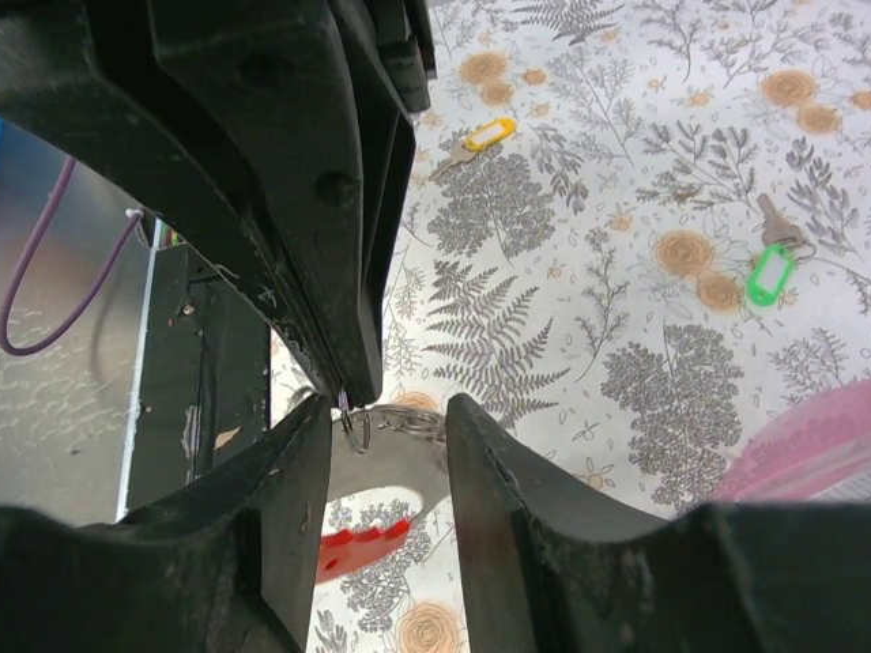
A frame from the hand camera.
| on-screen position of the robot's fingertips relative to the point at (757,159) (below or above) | Below. |
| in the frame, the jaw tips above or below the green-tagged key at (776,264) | Below. |
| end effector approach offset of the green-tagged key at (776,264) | 22.2 centimeters. |
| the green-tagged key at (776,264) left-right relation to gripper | Right. |
